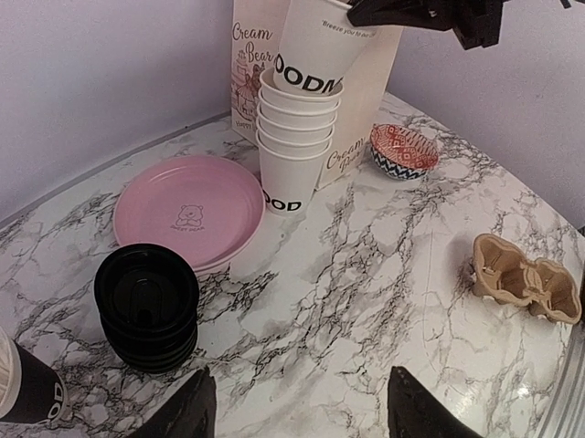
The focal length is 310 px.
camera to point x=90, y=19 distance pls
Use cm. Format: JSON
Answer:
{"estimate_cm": 29.2}
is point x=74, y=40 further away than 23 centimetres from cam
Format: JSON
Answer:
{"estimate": true}
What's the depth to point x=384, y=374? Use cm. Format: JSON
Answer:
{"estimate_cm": 29.0}
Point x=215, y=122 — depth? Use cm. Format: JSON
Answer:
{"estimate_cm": 54.0}
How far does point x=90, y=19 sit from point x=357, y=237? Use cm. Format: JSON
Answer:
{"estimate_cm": 48.6}
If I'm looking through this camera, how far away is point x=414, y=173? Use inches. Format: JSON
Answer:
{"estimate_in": 17.3}
